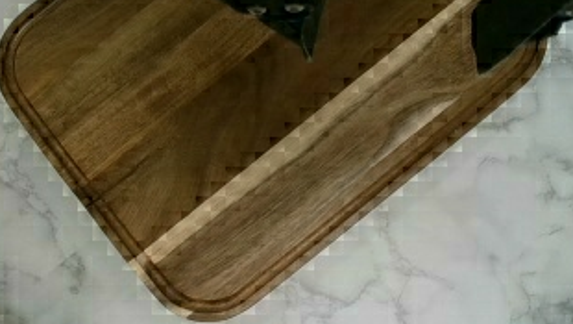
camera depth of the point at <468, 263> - 46 cm
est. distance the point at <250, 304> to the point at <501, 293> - 20 cm
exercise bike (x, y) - no exercise bike in view
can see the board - yes
